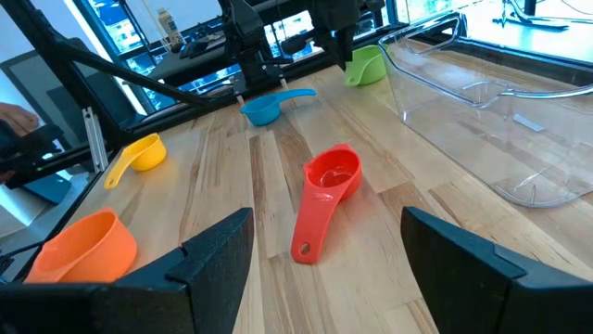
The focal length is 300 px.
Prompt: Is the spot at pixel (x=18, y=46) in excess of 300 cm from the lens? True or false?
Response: false

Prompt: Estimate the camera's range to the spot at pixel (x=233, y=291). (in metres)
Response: Close to 0.084 m.

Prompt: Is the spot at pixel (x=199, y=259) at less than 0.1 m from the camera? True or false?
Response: true

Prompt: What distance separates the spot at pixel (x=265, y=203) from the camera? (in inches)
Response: Approximately 14.0 in.

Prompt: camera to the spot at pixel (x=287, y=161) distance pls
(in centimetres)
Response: About 41.7 cm.

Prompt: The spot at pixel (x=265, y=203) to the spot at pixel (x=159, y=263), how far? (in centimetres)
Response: Close to 29.1 cm.

